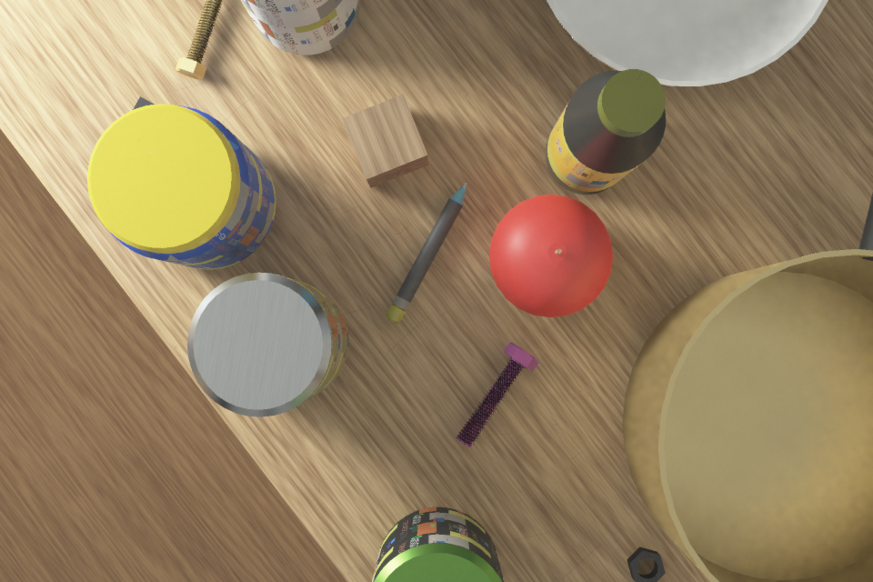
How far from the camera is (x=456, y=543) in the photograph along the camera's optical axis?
52.4 cm

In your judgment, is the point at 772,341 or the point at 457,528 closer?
the point at 457,528

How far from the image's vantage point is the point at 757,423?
24.52 inches

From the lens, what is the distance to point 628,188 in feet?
2.071

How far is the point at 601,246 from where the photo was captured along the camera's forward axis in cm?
57.4

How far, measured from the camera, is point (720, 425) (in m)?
0.623

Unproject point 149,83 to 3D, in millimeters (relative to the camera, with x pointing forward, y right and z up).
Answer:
(633, -178, 129)

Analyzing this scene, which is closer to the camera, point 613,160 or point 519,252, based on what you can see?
point 613,160

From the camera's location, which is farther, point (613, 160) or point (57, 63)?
point (57, 63)

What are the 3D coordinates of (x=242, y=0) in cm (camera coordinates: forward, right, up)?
(55.5, -10.6, 15.8)

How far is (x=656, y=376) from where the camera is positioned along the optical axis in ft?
1.802

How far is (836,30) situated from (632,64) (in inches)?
5.40

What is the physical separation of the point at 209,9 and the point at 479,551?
14.16 inches

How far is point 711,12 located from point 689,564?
34.0 cm

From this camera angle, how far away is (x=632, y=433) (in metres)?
0.590

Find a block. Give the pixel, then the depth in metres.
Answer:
(386, 141), 0.594 metres

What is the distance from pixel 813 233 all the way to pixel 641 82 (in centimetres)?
21.2

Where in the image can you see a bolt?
(496,393)

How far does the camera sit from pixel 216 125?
0.534 metres
